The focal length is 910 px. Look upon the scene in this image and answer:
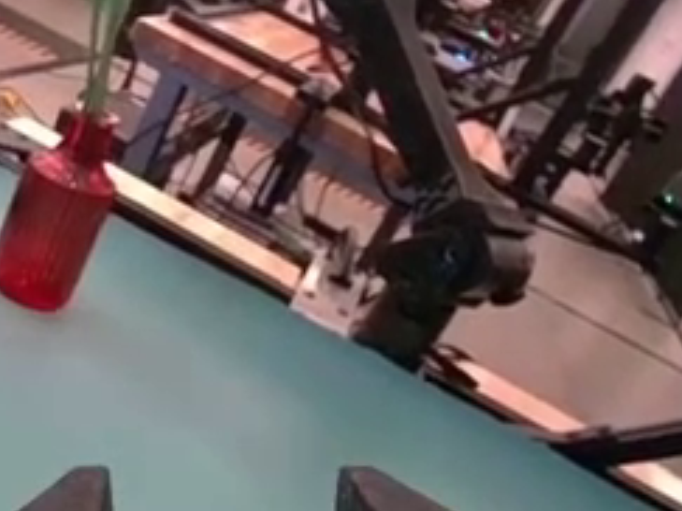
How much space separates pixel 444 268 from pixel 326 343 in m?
0.115

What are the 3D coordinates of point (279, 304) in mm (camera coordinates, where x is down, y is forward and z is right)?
(40, 747, -52)

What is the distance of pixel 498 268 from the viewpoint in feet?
2.173

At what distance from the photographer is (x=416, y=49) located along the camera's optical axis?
731 millimetres

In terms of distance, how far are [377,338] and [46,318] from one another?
0.262 metres

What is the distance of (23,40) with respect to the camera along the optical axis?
4616mm

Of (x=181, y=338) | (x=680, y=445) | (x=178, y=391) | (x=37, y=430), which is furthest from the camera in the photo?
(x=680, y=445)

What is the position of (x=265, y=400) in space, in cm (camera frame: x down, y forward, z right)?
(9.5, 59.8, -5.1)

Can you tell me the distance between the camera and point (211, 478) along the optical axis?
48.9 centimetres

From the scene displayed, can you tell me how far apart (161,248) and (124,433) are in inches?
10.49

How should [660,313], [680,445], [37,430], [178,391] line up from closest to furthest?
[37,430]
[178,391]
[680,445]
[660,313]

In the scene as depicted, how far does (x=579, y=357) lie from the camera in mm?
4107

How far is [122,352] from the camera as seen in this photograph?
0.559 meters

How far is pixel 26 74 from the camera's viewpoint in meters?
4.159

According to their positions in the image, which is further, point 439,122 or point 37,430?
point 439,122

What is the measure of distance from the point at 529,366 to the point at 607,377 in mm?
539

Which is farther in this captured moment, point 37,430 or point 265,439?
point 265,439

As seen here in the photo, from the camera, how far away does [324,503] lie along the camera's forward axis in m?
0.523

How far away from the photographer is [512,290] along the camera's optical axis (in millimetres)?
686

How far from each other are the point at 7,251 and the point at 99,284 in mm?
86

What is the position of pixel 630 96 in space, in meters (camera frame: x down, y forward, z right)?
(-0.395, 2.583, 0.716)

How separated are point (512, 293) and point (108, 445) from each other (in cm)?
33.8
